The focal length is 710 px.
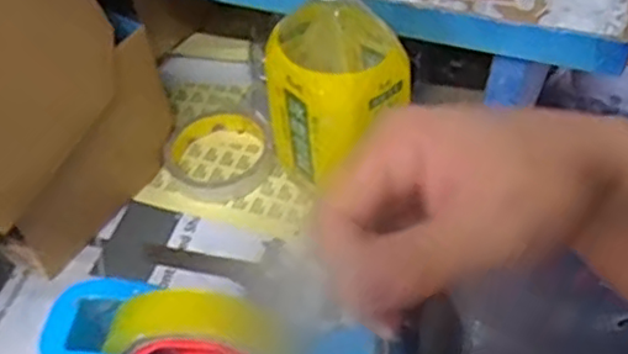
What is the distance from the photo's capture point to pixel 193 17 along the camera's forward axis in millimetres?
680

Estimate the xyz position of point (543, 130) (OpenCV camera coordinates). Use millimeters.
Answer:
(79, -16, 240)

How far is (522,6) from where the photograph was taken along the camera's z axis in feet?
1.80

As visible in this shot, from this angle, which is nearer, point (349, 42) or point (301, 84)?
point (301, 84)

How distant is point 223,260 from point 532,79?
0.27m

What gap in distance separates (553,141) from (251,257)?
1.094 feet

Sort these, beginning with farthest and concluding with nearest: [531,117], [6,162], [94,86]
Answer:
[94,86] → [6,162] → [531,117]

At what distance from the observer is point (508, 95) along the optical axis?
49.1 centimetres

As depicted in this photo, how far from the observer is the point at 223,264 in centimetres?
53.8

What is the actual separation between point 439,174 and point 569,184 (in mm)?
43

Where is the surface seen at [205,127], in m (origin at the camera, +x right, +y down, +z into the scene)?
(-0.094, -0.043, 0.624)

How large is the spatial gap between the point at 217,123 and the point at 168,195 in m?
0.08

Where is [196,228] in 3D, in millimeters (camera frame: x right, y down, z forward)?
(-91, 40, 564)

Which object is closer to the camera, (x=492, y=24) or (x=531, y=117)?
(x=531, y=117)

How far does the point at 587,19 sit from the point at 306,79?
22.6 cm

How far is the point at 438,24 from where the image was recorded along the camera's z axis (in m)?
0.51

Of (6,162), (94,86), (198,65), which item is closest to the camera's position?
(6,162)

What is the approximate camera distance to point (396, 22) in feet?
1.71

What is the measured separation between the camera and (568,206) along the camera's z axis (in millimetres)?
228

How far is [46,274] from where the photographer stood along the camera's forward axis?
53.9 centimetres

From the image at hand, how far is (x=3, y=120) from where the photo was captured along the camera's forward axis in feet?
1.43

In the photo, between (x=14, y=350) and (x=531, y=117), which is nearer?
(x=531, y=117)
